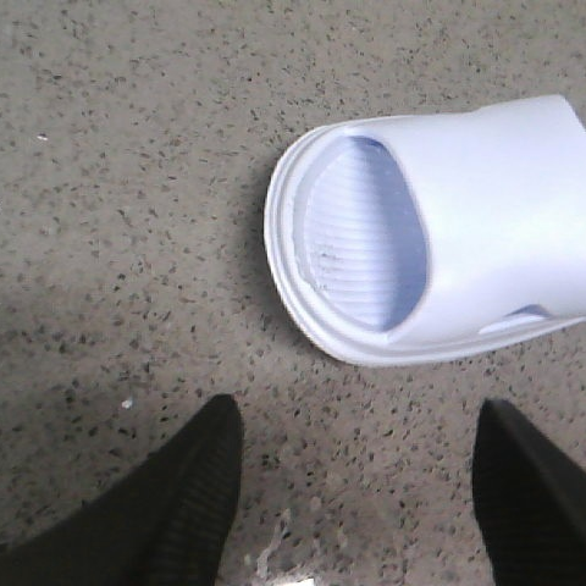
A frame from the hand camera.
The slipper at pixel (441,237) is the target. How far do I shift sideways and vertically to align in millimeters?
right 26; up 13

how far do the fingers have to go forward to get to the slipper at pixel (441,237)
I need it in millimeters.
88

